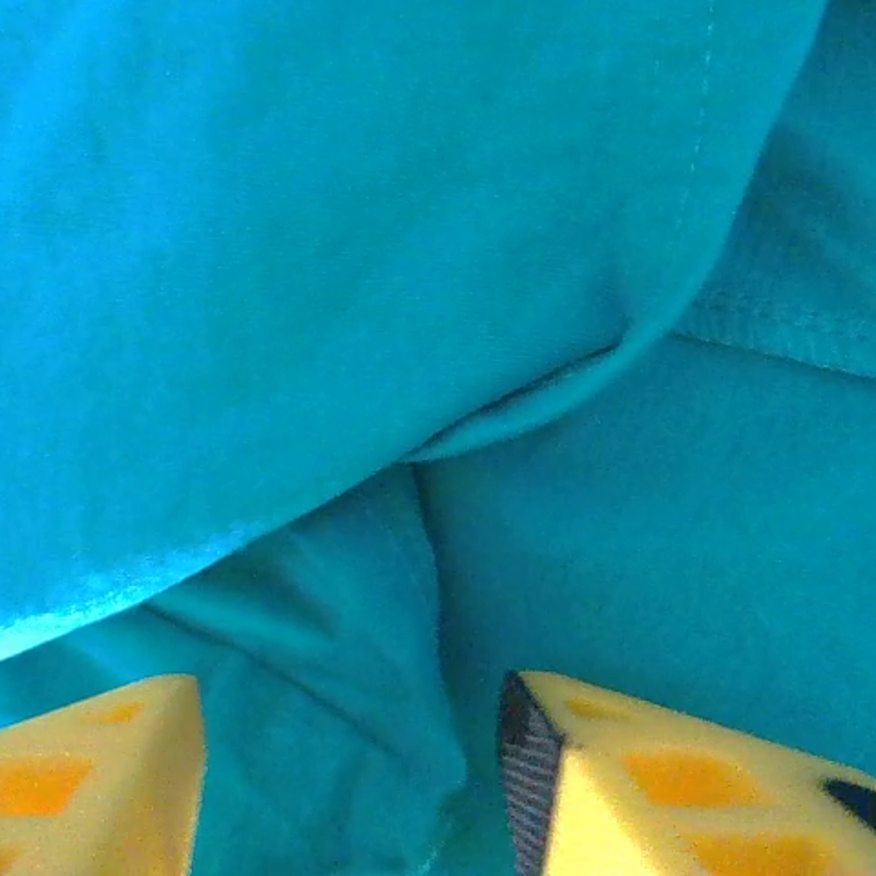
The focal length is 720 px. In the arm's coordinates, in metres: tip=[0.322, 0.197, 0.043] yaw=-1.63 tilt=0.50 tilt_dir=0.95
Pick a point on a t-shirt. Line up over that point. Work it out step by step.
T-shirt: pixel (221, 274)
Spot straight below the gripper: (392, 659)
Offset right in the picture ≈ -0.019 m
Offset up in the picture ≈ 0.055 m
Picture right, in the arm's axes = (cos(yaw), sin(yaw)) = (cos(-1.63), sin(-1.63)) = (-0.059, -0.998)
Picture up, in the arm's axes = (-sin(yaw), cos(yaw)) = (0.998, -0.059)
Move = offset right × picture right + offset up × picture up = -0.019 × (-0.059, -0.998) + 0.055 × (0.998, -0.059) = (0.056, 0.016) m
Goal = tip + move = (0.322, 0.197) + (0.056, 0.016) = (0.378, 0.213) m
Length of the move = √(0.056² + 0.016²) = 0.058 m
Lined up to begin with (within 0.02 m)? 0.058 ≥ 0.02, so no
